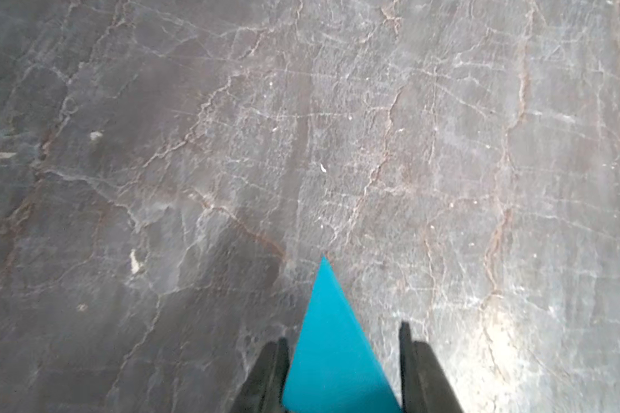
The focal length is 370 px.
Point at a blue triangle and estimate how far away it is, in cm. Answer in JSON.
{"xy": [336, 388], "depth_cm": 7.9}
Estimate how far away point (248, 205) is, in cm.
13.8
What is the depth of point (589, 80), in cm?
17.5
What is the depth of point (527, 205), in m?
0.153
